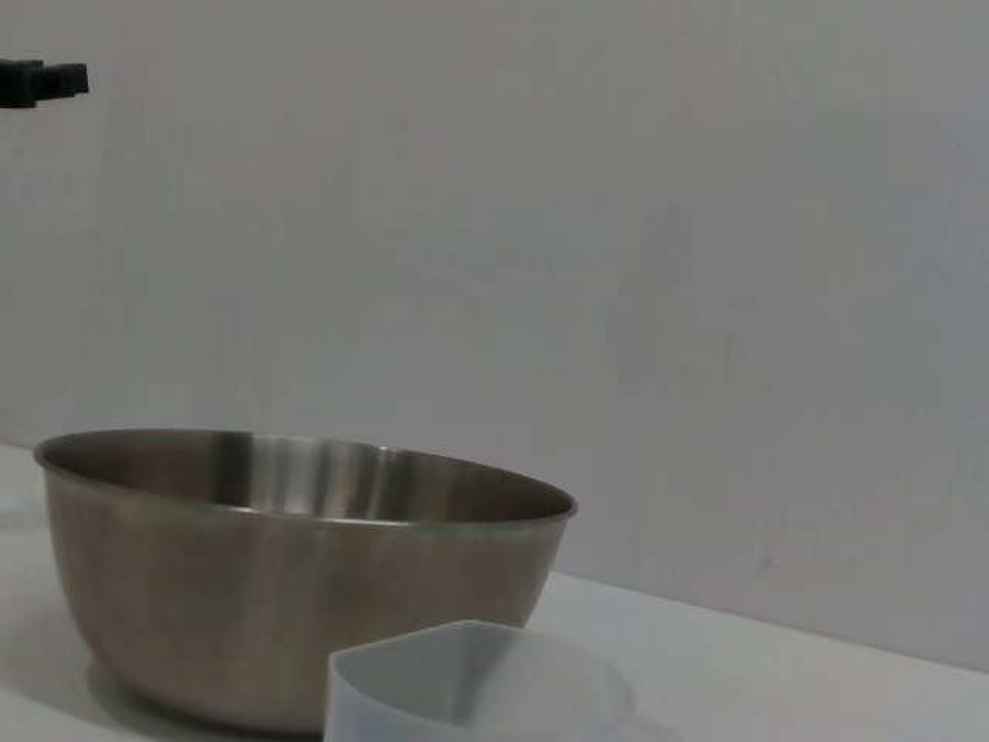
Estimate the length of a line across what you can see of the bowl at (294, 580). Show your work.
True size ~ 18.2 cm
Opposite edges: (55, 563), (534, 607)
Size in the image = sqrt((534 - 55)**2 + (607 - 563)**2) = 481 px
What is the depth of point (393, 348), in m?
0.70
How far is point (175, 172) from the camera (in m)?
0.77
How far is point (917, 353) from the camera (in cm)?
55.9
